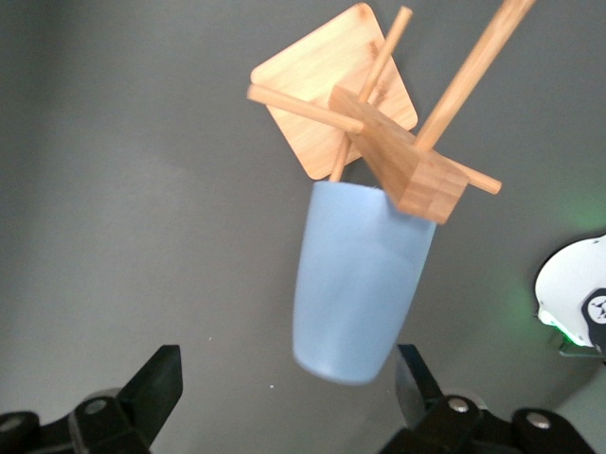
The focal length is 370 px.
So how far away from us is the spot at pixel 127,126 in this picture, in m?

I'd say 0.472 m.

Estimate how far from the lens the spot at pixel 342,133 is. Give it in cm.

That's 47.7 cm.

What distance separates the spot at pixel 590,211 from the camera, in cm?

Close to 54.7 cm.

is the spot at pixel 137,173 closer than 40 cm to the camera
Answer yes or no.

No

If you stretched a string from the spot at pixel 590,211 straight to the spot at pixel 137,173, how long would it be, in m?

They're about 0.663 m apart.

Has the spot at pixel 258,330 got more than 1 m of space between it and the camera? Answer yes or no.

No

